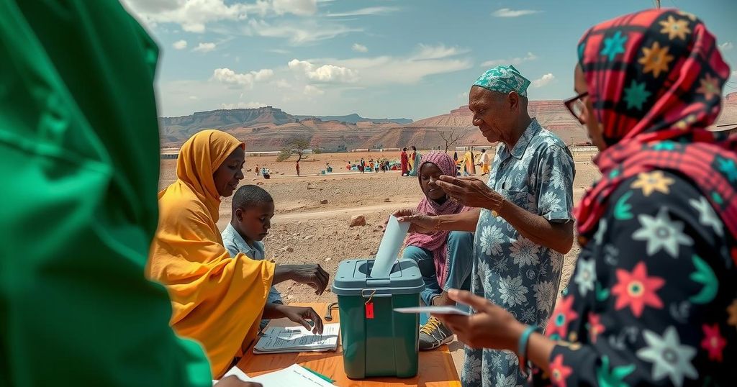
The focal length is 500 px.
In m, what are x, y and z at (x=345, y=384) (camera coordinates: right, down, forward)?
(-0.11, 0.90, 2.38)

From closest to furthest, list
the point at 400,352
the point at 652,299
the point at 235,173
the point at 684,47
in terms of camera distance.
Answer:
the point at 652,299 < the point at 684,47 < the point at 400,352 < the point at 235,173

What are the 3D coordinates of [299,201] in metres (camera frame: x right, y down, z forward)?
(-2.15, 0.26, 15.77)

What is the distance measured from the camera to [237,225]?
3621 millimetres

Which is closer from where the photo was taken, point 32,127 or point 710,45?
point 32,127

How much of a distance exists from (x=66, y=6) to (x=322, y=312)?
2.90 meters

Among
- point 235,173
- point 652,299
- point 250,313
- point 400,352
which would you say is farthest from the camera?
point 235,173

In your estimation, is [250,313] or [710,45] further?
[250,313]

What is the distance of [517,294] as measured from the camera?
8.84 feet

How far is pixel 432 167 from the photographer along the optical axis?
4754 millimetres

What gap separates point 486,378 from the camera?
279cm

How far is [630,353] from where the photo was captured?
102 centimetres

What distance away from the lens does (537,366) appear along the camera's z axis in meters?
1.30

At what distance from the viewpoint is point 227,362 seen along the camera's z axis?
9.11ft

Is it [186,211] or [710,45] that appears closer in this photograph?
[710,45]

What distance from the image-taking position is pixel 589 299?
3.79 feet

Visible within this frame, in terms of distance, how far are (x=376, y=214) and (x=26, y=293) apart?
11039 millimetres

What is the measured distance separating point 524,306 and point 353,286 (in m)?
0.98

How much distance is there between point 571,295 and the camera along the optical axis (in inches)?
48.9

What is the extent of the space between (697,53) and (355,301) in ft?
5.50

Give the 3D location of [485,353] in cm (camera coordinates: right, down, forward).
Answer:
(65, 89, 279)

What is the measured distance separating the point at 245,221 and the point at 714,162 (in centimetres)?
300

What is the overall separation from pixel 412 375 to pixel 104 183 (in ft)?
6.79
